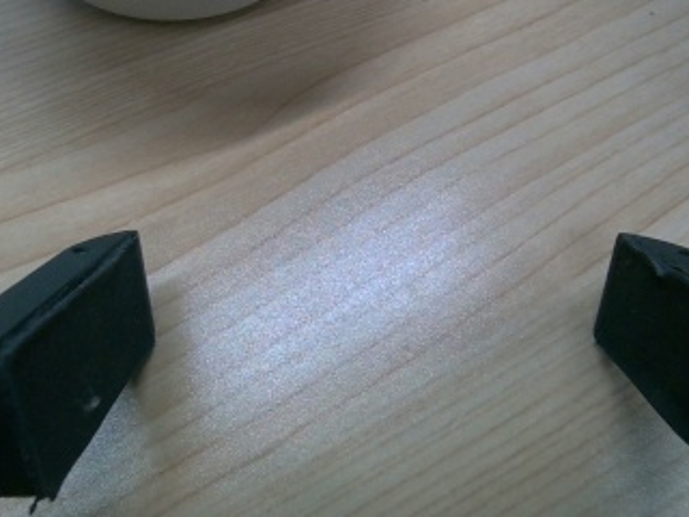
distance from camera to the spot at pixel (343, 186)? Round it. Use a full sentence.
From the lens, the spot at pixel (343, 186) is about 0.11 m away.
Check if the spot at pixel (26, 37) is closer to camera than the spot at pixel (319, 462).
no
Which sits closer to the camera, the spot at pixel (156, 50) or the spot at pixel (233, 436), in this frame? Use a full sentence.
Of the spot at pixel (156, 50) and the spot at pixel (233, 436), the lower depth value goes to the spot at pixel (233, 436).
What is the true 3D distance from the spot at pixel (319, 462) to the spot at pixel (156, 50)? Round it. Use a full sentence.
From the spot at pixel (319, 462) to the spot at pixel (156, 50) it is 0.11 m.
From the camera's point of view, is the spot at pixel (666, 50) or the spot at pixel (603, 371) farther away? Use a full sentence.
For the spot at pixel (603, 371) versus the spot at pixel (666, 50), the deeper object is the spot at pixel (666, 50).
